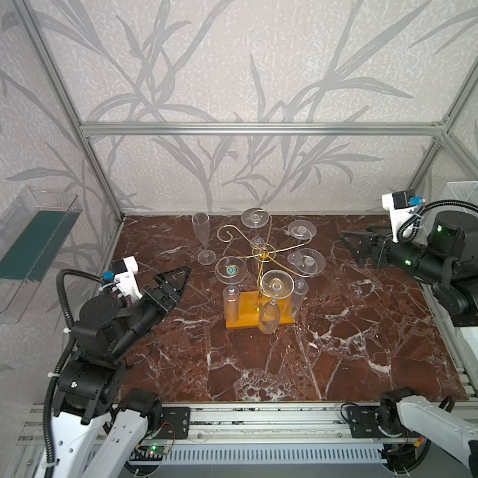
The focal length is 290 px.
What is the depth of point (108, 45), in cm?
79.9
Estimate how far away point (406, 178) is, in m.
1.150
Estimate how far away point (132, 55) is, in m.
0.816
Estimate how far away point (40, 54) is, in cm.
77.7
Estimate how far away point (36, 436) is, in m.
0.736
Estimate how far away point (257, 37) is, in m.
0.790
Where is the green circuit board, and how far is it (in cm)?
(153, 449), 71.5 cm
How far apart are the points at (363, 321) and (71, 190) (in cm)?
103.6
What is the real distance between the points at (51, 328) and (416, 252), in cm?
96.6
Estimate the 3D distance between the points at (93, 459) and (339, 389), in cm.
60.3
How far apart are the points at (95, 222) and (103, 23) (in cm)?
63.7
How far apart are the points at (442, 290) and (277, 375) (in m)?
0.537
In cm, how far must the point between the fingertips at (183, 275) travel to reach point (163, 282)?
9.3
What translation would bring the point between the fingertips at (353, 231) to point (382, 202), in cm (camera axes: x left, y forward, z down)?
-2.2, -8.8, -5.3
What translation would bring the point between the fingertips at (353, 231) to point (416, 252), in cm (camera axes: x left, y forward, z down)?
-6.4, -12.4, 4.0
